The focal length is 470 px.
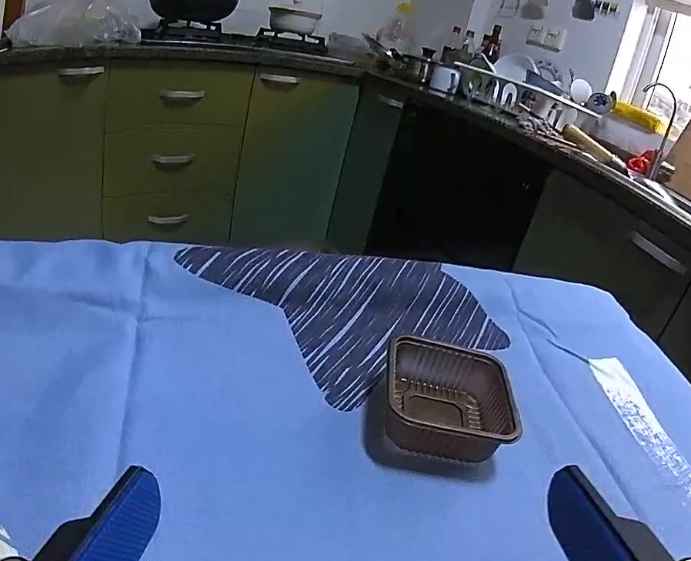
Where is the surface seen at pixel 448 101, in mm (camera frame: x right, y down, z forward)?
(283, -510, 1243)

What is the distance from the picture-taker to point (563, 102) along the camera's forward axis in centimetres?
121.6

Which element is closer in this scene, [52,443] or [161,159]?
[52,443]

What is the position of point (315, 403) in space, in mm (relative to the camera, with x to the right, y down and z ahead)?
(-16, 62, 234)

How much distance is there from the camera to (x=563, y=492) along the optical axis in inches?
3.65

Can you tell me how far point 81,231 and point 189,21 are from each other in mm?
839

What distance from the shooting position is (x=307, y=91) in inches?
60.79

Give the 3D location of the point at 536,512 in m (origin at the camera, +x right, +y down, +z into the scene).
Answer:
(0.095, 0.112, 0.199)

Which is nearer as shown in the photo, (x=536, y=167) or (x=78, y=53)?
(x=536, y=167)

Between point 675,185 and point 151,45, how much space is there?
1.594 m

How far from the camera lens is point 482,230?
1.174m

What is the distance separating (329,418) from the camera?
0.227m

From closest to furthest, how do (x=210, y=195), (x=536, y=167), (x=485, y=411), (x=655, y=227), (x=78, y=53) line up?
(x=485, y=411) < (x=655, y=227) < (x=536, y=167) < (x=78, y=53) < (x=210, y=195)

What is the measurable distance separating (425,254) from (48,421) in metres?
1.266

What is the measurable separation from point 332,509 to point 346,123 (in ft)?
5.332

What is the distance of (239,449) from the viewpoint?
0.198 meters

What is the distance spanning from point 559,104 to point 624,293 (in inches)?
28.15

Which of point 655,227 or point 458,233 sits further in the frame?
point 458,233

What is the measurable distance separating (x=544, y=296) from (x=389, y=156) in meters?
1.199

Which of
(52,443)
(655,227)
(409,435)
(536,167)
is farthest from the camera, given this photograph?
(536,167)

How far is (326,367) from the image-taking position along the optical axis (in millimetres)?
258

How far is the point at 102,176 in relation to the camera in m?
1.376

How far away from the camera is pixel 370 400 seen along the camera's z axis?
0.243m
